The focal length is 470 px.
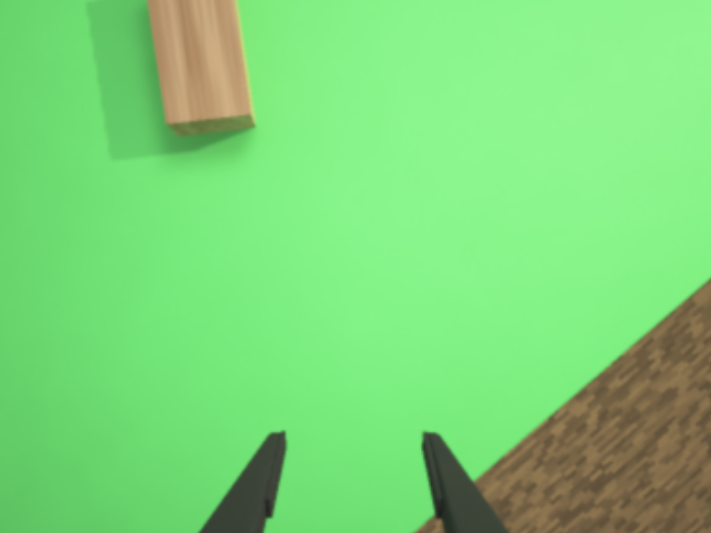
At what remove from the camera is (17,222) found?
19.7cm

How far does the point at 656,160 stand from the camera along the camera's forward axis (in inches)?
8.78

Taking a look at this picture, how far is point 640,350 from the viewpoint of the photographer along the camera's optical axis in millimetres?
1130

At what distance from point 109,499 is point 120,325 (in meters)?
0.07

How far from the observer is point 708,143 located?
22.6cm

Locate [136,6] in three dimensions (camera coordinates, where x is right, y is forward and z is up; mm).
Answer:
(-93, 203, 110)

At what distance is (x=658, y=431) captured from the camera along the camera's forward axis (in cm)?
113.2

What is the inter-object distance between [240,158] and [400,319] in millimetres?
100

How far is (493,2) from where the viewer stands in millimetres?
217

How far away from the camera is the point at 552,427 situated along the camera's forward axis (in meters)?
1.11

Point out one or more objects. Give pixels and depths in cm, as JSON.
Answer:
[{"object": "block", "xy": [198, 44], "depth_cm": 18.8}]

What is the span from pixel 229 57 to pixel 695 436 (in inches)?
54.79

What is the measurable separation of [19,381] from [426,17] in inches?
9.33

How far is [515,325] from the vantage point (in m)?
0.22

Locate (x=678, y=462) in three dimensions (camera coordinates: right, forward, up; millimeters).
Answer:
(791, 1135, -481)
